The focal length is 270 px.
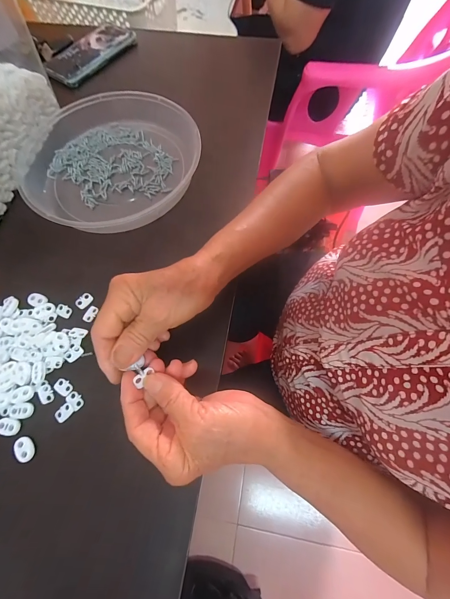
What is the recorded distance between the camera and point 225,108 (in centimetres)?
60.9

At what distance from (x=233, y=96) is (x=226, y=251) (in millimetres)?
537

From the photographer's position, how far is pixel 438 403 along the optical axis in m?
0.180

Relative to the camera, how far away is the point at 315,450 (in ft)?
0.745

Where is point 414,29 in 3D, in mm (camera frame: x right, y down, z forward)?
(584, -832, 834)

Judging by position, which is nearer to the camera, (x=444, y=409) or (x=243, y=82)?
(x=444, y=409)

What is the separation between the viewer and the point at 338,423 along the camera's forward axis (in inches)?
11.82

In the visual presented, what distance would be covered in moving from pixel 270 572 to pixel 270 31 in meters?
1.855

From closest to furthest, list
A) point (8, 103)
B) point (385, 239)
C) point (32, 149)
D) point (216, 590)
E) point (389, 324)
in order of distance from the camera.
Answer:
point (389, 324) → point (385, 239) → point (8, 103) → point (32, 149) → point (216, 590)

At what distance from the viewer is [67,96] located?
46.5 centimetres

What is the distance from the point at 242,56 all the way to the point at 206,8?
0.390 meters

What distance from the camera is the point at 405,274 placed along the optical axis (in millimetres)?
204

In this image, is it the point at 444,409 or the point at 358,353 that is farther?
the point at 358,353

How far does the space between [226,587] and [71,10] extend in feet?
4.913

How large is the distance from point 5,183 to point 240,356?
69.2 centimetres

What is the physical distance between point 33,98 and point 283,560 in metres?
1.422

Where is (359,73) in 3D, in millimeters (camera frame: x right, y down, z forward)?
(320, -540, 644)

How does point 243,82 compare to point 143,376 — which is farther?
point 243,82

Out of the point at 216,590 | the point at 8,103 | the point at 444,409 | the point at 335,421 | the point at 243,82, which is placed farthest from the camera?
the point at 216,590

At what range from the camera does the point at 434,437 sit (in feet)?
0.600

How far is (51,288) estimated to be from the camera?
32.0 cm

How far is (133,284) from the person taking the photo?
0.213 metres

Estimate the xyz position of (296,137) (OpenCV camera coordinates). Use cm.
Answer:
(24.0, -54.3, 90.5)
